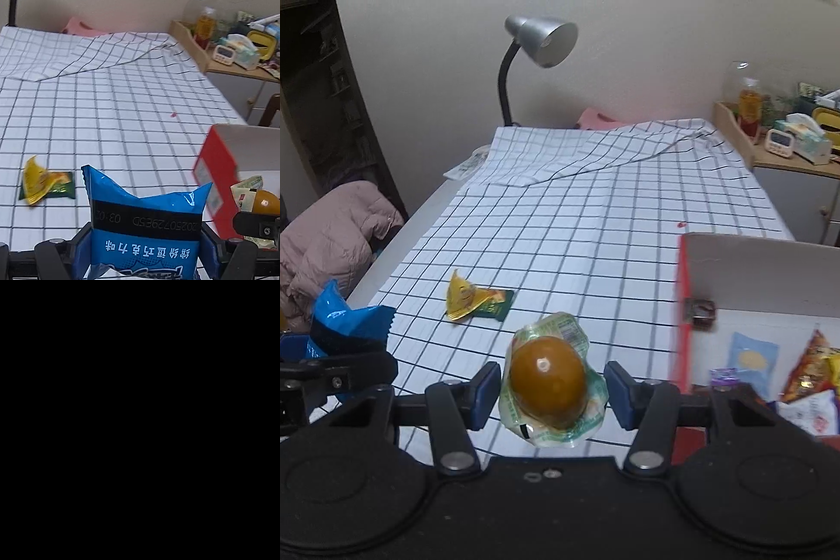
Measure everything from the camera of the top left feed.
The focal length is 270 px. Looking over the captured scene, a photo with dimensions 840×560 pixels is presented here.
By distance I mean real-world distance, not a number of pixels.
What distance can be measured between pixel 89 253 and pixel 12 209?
0.950 ft

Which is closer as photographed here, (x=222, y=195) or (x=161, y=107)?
(x=222, y=195)

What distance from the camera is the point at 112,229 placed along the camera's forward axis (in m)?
0.120

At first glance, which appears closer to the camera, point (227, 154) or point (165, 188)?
point (227, 154)

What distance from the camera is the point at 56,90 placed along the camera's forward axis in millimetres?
622

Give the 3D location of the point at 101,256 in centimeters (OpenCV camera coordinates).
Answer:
(-1.9, 5.5, 11.7)

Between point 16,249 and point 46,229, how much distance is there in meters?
0.052

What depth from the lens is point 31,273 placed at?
81 millimetres

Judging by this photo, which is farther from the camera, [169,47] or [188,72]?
[169,47]

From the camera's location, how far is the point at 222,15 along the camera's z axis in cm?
108.4

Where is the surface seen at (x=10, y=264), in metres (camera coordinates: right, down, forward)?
(-0.047, 0.043, 0.079)

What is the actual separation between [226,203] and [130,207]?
284 mm

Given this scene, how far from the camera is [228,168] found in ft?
1.210

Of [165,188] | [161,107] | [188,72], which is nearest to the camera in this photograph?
[165,188]

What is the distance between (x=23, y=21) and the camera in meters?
0.891

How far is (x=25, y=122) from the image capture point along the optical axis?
0.506m

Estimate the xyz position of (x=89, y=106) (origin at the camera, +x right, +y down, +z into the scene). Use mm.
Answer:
(-113, -75, 589)

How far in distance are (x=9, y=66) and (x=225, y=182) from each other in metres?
0.641

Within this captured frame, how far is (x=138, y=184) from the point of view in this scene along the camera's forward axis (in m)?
0.437

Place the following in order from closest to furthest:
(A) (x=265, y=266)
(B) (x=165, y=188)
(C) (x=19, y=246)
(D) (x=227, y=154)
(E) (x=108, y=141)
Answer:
(A) (x=265, y=266) → (C) (x=19, y=246) → (D) (x=227, y=154) → (B) (x=165, y=188) → (E) (x=108, y=141)

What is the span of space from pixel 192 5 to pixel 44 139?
2.608 ft

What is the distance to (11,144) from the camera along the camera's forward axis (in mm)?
450

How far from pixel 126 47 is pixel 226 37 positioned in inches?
18.46
